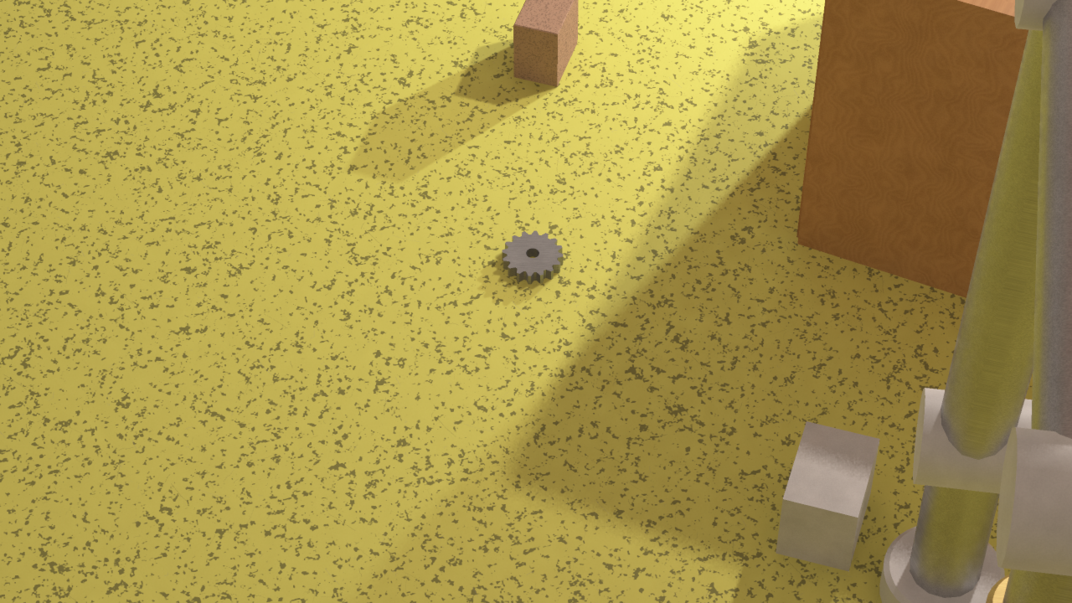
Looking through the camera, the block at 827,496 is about 1.82 m away.
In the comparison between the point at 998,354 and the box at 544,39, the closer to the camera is the point at 998,354.
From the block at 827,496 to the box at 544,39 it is 0.55 m.
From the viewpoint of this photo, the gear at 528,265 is 2.05 m away.
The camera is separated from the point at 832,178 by 2.01 m.
